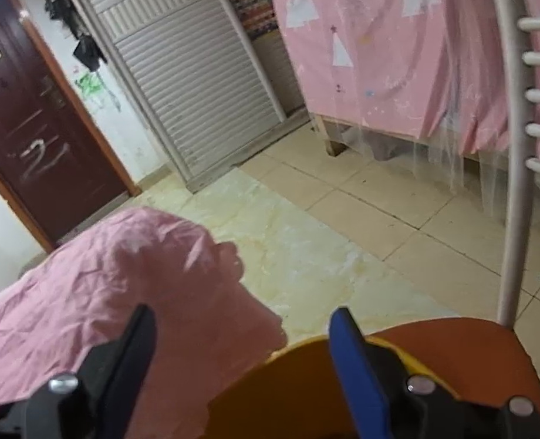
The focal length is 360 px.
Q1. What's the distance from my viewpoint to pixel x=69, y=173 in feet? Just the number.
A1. 7.7

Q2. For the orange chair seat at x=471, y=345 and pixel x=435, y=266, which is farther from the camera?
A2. pixel x=435, y=266

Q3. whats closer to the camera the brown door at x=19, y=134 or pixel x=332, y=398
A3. pixel x=332, y=398

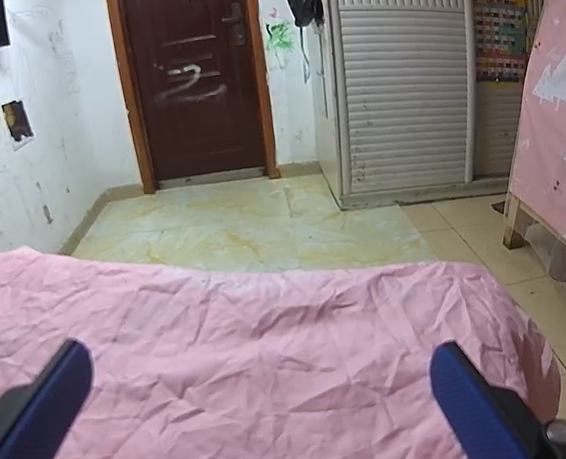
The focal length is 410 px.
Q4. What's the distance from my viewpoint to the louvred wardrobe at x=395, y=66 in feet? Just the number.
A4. 6.1

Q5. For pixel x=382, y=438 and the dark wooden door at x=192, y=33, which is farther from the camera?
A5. dark wooden door at x=192, y=33

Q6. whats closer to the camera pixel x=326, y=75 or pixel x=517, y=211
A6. pixel x=517, y=211

